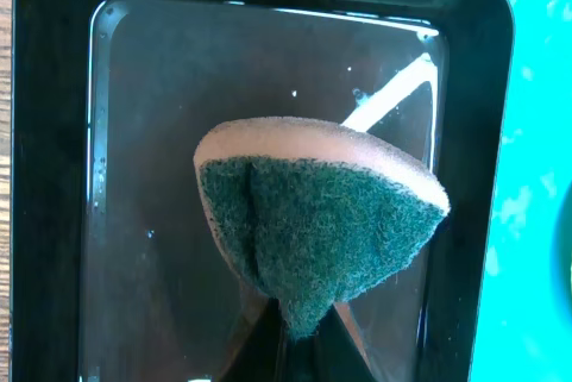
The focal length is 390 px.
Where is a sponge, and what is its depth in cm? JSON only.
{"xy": [325, 204], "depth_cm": 7.8}
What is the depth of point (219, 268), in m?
0.193
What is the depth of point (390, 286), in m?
0.197
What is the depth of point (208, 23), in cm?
18.1
